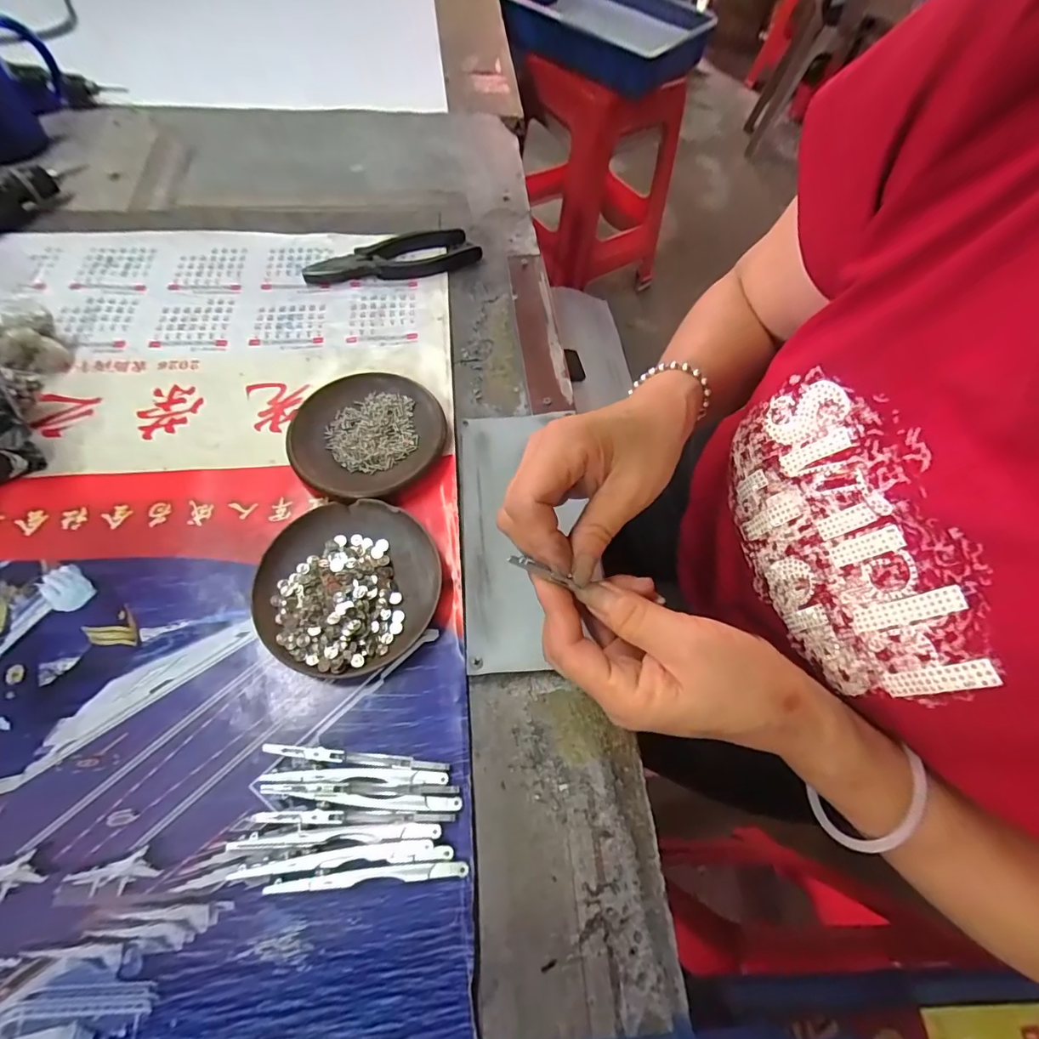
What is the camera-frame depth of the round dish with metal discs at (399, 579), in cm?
31.2
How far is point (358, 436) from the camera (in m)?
0.358
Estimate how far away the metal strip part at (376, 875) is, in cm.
24.8
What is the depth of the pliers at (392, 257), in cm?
46.0
